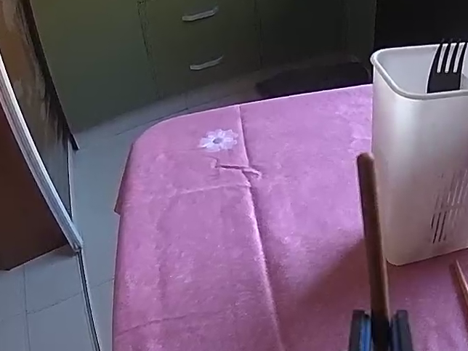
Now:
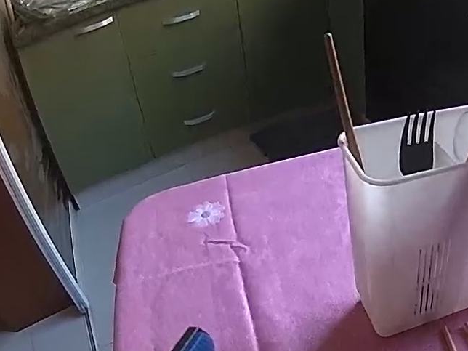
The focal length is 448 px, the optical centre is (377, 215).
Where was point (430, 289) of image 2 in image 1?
[447, 218]
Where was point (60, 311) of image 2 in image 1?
[53, 249]
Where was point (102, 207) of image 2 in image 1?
[103, 147]
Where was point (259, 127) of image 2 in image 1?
[266, 75]
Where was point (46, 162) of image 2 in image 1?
[48, 100]
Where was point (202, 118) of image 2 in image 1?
[208, 64]
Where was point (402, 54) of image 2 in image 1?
[414, 13]
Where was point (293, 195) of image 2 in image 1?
[307, 127]
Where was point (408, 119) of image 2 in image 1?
[440, 47]
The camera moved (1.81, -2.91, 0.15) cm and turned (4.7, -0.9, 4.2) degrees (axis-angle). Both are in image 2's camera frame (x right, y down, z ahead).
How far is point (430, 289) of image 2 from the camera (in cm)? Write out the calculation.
In image 1: (447, 218)
Lens distortion: small
With the camera's turn undone = (447, 218) rotated by (-4.7, 0.9, -4.2) degrees = (456, 249)
Disparity in y = 249 - 289 = -40 px
Pixels from centre = 249 - 215 = 34 px
Depth = (focal length * move down - pixels from centre * move ahead) / disparity = (448 * (-2.91) - 34 * 0.15) / (-40) = (-1303.68 - 5.1) / (-40) = -1308.78 / (-40) = 32.7 cm
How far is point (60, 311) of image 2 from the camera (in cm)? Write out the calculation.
In image 1: (53, 249)
Lens distortion: too large to triangulate
Estimated depth: about 118.9 cm
